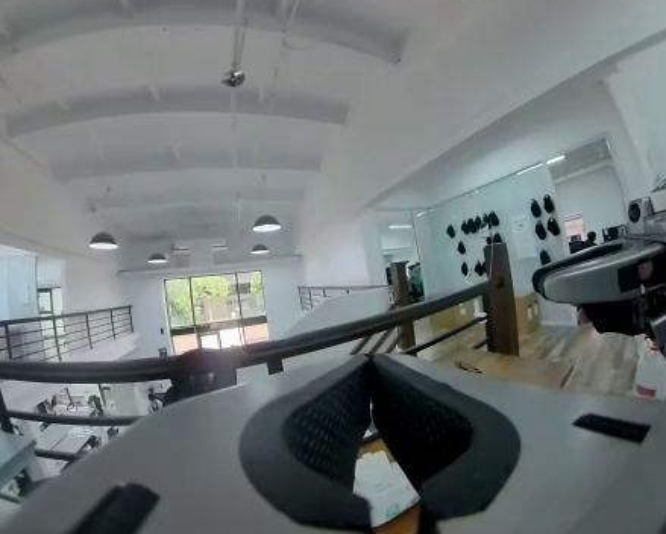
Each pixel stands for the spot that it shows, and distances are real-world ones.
Tell me how far it is between the spot at 328,202 and the spot at 527,249. Round it. Answer: Roughly 3.5m in a straight line.
The spot at 427,213 from the spot at 281,150, distance? Round it. Answer: Straight line: 3.2m.
Can you tell how far the spot at 281,150 is from the camera? Round it. Answer: The spot at 281,150 sits about 4.1m away.
What is the depth value of the spot at 383,207? Round it. Answer: I'd say 3.9m.
Is the camera more than 10m away from the spot at 290,269? True or false? Answer: false
Along the viewing direction, how far away is the spot at 527,249? Round it. Answer: The camera is 2.6m from the spot at 527,249.
The spot at 513,270 is how far from the camera? Round it. Answer: Roughly 2.9m from the viewpoint.
